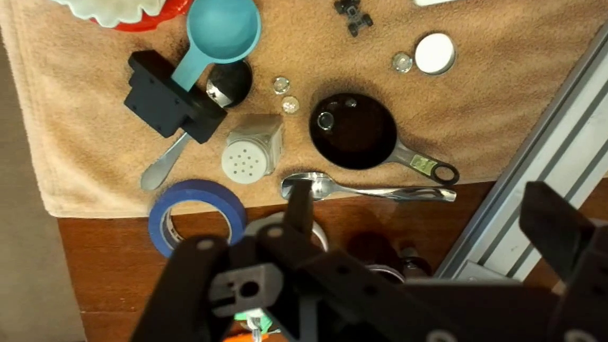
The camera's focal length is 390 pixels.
If you stretched a string from the black measuring cup located at x=352, y=129 straight to the silver spoon located at x=392, y=193, how long would it be? Tell me briefly.

95 millimeters

i wonder if the white lid is wider than 20 millimeters
Yes or no?

yes

Which is at a greater distance from the camera, the black block or the silver spoon? Answer in a sentence.

The silver spoon lies farther out.

